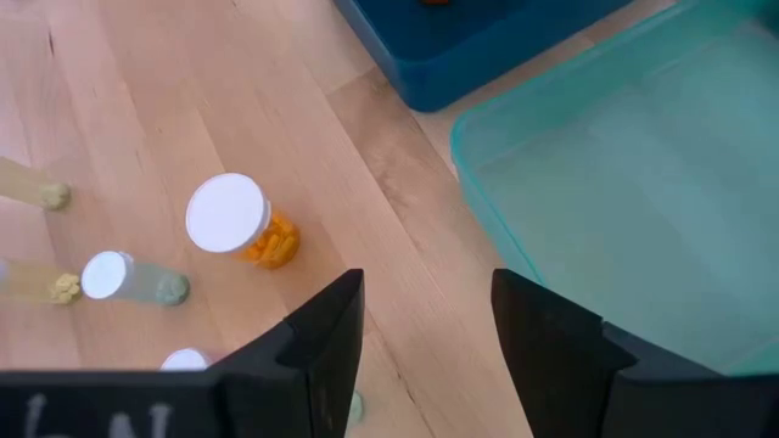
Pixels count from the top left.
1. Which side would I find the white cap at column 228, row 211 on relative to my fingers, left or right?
Left
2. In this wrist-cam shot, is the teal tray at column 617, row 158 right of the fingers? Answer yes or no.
Yes
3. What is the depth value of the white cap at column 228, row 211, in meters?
0.201 m
